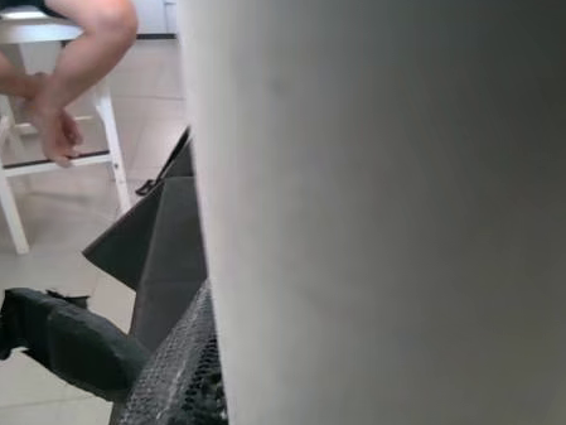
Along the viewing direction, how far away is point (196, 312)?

3.2 in

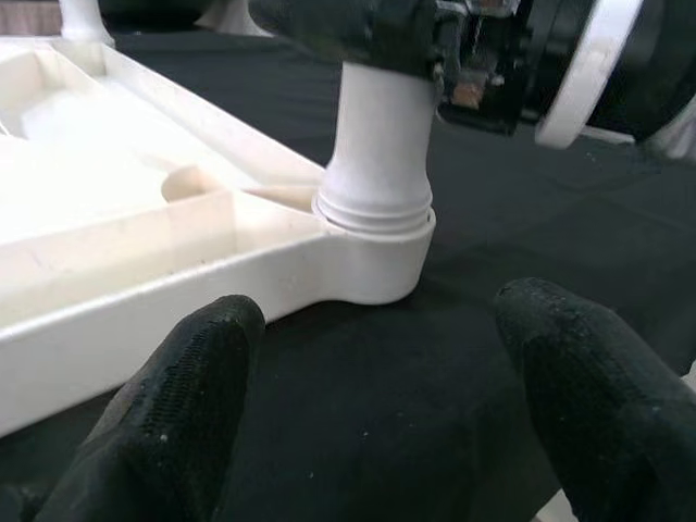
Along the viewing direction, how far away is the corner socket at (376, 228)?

6.9 in

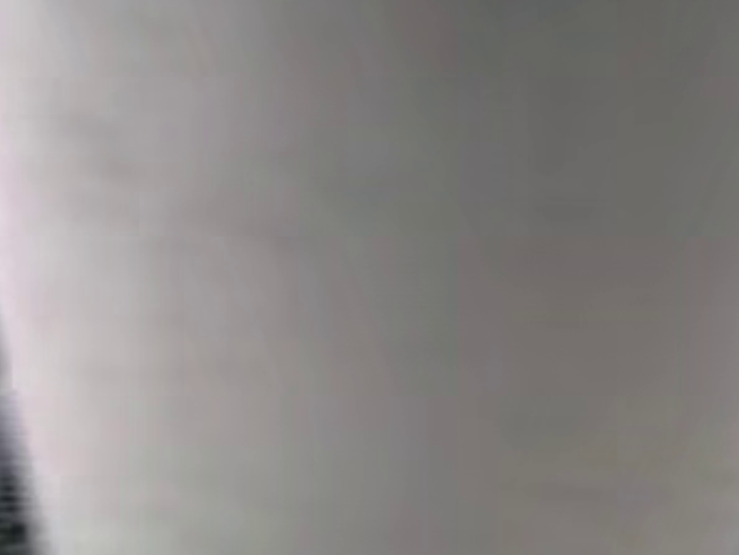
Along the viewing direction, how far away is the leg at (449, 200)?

2.1 in

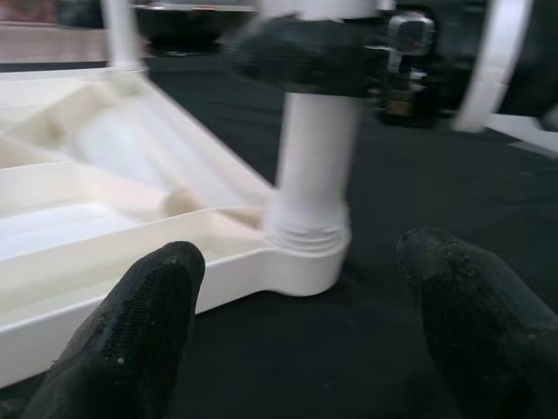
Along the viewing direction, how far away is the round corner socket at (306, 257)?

8.0 in

